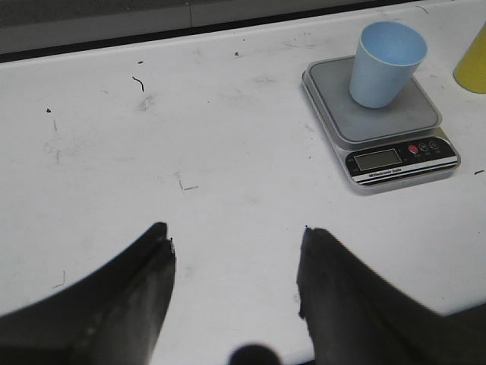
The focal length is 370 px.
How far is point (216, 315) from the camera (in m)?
0.368
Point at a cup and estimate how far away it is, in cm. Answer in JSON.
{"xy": [392, 49], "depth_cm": 45.3}
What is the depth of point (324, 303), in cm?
9.8
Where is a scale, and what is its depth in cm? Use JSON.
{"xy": [390, 147], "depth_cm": 46.4}
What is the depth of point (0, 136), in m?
0.478
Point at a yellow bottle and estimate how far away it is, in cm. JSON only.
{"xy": [469, 72], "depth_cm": 53.1}
